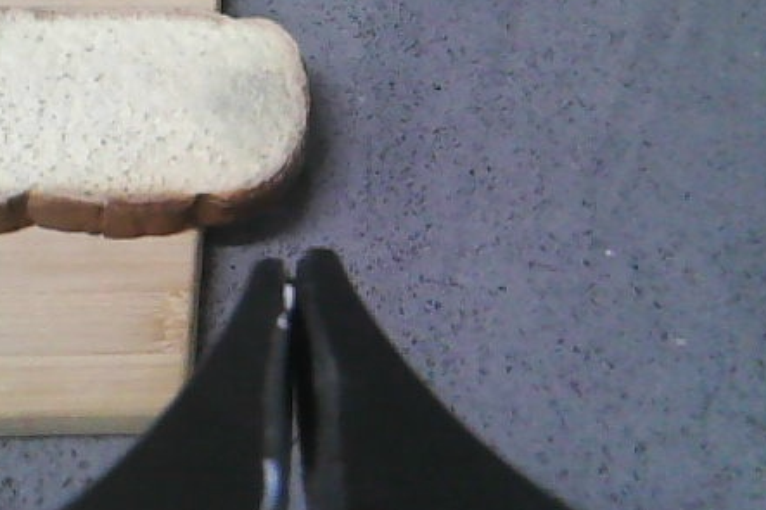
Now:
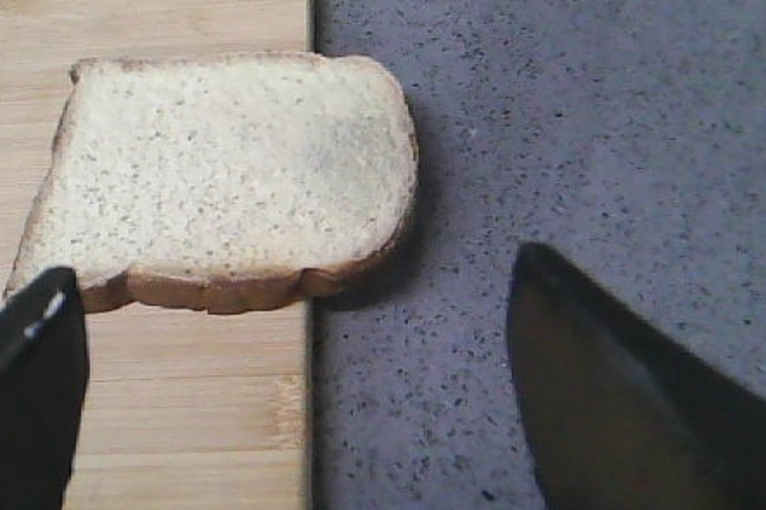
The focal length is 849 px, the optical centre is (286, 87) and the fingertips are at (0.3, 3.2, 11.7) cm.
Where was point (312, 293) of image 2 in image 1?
[204, 220]
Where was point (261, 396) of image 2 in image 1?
[150, 308]
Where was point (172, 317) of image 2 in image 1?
[68, 240]
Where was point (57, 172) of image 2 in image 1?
out of view
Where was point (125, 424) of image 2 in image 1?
[17, 330]
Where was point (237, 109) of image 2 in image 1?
[144, 57]
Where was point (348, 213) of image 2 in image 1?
[242, 149]
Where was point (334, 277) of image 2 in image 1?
[226, 203]
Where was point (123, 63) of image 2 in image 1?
[35, 12]
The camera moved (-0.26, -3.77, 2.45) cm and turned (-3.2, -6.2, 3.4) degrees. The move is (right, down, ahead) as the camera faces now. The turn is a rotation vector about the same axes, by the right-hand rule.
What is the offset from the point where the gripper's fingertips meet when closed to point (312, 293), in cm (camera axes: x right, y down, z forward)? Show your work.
Match in image 1: (204, 220)
Lens distortion: small
Without the rotation = (204, 220) rotated by (3.2, 6.2, -3.4) degrees = (303, 173)
Shift in y = 173 − 293 = -120 px
Pixels from centre = 173 − 87 = 86 px
Depth = (focal length × move down − pixels from centre × move ahead) ÷ shift = (849 × (-3.77) − 86 × 2.45) ÷ (-120) = (-3200.73 − 210.7) ÷ (-120) = -3411.43 ÷ (-120) = 28.4 cm
Right of the camera = (x − centre x) × depth ÷ focal length = (312 − 286) × 28.4 ÷ 849 = 0.9 cm
Down from the camera = (y − centre y) × depth ÷ focal length = (293 − 87) × 28.4 ÷ 849 = 6.9 cm
From the fingertips = (right, down, depth) − fingertips = (0.9, 6.9, 28.4) − (0.3, 3.2, 11.7) = (0.6, 3.7, 16.7) cm
Between the fingers? no
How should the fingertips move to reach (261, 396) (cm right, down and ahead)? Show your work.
Match in image 1: (150, 308)
Lens distortion: small
Without the rotation = (150, 308) rotated by (3.2, 6.2, -3.4) degrees = (256, 261)
Shift in y = 261 − 396 = -135 px
Pixels from centre = 261 − 87 = 174 px
Depth = (focal length × move down − pixels from centre × move ahead) ÷ shift = (849 × (-3.77) − 174 × 2.45) ÷ (-135) = (-3200.73 − 426.3) ÷ (-135) = -3627.03 ÷ (-135) = 26.9 cm
Right of the camera = (x − centre x) × depth ÷ focal length = (261 − 286) × 26.9 ÷ 849 = -0.8 cm
Down from the camera = (y − centre y) × depth ÷ focal length = (396 − 87) × 26.9 ÷ 849 = 9.8 cm
From the fingertips = (right, down, depth) − fingertips = (-0.8, 9.8, 26.9) − (0.3, 3.2, 11.7) = (-1.1, 6.6, 15.2) cm
Between the fingers? no
